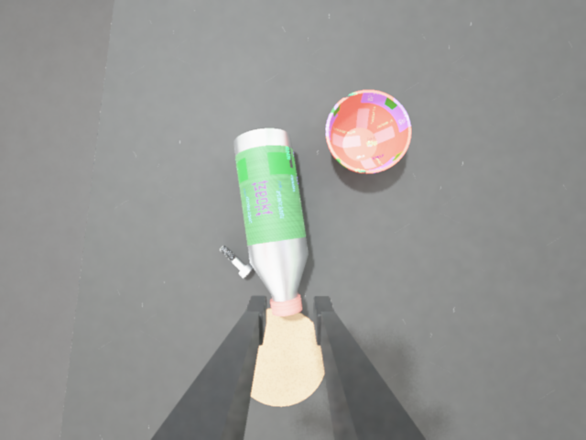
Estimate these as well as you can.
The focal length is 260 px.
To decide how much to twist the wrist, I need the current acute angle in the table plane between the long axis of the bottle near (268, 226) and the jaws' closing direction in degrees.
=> 81°
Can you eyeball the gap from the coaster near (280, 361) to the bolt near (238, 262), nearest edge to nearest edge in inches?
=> 1.6 inches
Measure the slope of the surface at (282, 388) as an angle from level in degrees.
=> 0°
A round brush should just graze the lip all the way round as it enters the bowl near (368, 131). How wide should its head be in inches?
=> 3.0 inches
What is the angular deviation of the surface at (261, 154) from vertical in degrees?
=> 90°
